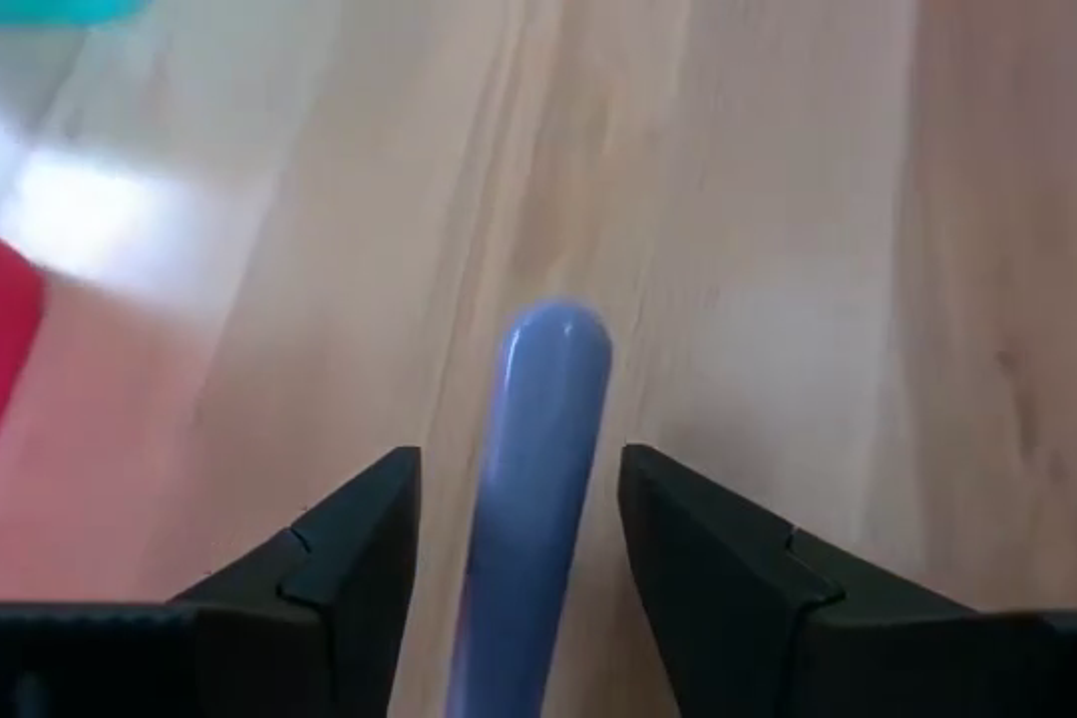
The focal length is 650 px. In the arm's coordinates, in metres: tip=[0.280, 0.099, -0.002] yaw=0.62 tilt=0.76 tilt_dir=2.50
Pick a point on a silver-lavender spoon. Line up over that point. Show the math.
Silver-lavender spoon: at (531, 479)
Where the gripper would land: (530, 477)
Offset right in the image ~ 0.004 m
Offset up in the image ~ -0.003 m
Image right, in the arm's axes = (cos(yaw), sin(yaw)) = (cos(0.62), sin(0.62)) = (0.814, 0.581)
Image up, in the arm's axes = (-sin(yaw), cos(yaw)) = (-0.581, 0.814)
Move = offset right * image right + offset up * image up = 0.004 * (0.814, 0.581) + (-0.003) * (-0.581, 0.814) = (0.005, 0.000) m
Goal = tip + move = (0.280, 0.099) + (0.005, 0.000) = (0.285, 0.099) m
Length of the move = sqrt(0.005**2 + 0.000**2) = 0.005 m
Lined up already (within 0.02 m)? 0.005 < 0.02, so yes
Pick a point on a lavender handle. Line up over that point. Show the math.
Lavender handle: at (551, 348)
Where the gripper would land: (530, 477)
Offset right in the image ~ 0.008 m
Offset up in the image ~ 0.016 m
Image right, in the arm's axes = (cos(yaw), sin(yaw)) = (cos(0.62), sin(0.62)) = (0.814, 0.581)
Image up, in the arm's axes = (-sin(yaw), cos(yaw)) = (-0.581, 0.814)
Move = offset right * image right + offset up * image up = 0.008 * (0.814, 0.581) + 0.016 * (-0.581, 0.814) = (-0.003, 0.018) m
Goal = tip + move = (0.280, 0.099) + (-0.003, 0.018) = (0.277, 0.117) m
Length of the move = sqrt((-0.003)**2 + 0.018**2) = 0.018 m
Lined up already (within 0.02 m)? 0.018 < 0.02, so yes
